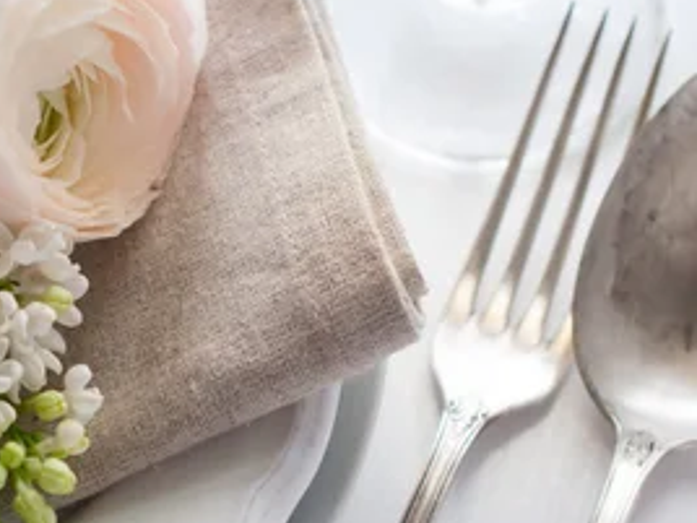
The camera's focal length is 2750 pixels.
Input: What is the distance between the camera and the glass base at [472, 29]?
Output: 22.6 in
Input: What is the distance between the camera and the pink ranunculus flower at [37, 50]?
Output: 17.0 in
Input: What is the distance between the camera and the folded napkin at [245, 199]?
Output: 18.5 in
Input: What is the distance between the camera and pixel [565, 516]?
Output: 19.7 in
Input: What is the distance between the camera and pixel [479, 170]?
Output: 21.3 in
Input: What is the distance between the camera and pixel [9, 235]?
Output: 17.4 in
